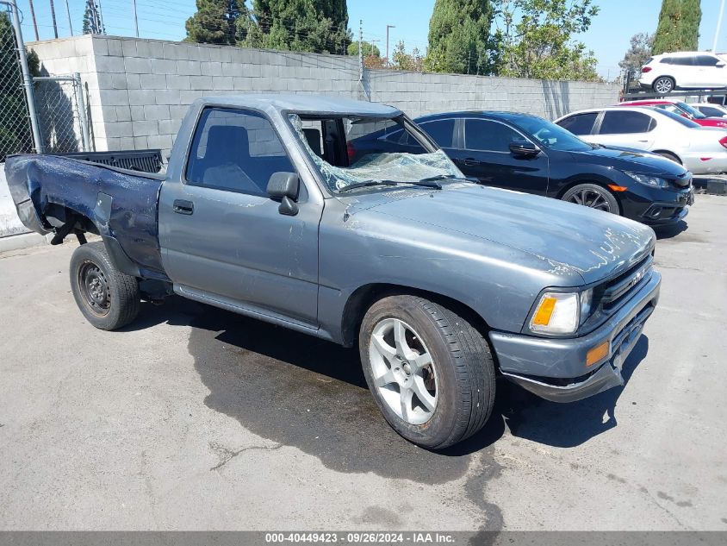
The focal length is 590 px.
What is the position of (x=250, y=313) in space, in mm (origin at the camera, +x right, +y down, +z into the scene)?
(-756, 271, 3962)

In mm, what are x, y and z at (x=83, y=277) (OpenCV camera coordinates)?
(-2395, 37, 5068)

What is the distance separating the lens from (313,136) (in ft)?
13.5

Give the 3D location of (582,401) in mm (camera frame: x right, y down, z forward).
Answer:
(1422, 833, 3845)

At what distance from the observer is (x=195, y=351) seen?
460 centimetres

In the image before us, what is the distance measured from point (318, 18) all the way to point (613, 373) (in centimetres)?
2054

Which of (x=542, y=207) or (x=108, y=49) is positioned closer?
(x=542, y=207)

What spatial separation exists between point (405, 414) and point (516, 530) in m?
0.84

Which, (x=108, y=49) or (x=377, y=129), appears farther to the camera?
(x=108, y=49)

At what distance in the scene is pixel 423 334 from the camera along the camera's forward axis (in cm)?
303

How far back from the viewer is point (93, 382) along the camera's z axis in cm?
409

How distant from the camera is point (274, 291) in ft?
12.2

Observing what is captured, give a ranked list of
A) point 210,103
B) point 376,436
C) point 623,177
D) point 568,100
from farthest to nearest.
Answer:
point 568,100, point 623,177, point 210,103, point 376,436

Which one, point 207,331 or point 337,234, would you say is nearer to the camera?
point 337,234

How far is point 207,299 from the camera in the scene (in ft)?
13.7

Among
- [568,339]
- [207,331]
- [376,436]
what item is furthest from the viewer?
[207,331]

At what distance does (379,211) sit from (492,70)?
2436 centimetres

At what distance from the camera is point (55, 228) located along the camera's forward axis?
5.13 m

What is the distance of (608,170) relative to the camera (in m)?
7.55

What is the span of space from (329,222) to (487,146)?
5.24m

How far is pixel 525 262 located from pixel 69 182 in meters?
3.67

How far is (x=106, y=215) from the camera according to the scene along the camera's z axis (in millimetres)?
4478

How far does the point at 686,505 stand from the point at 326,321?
6.78 ft
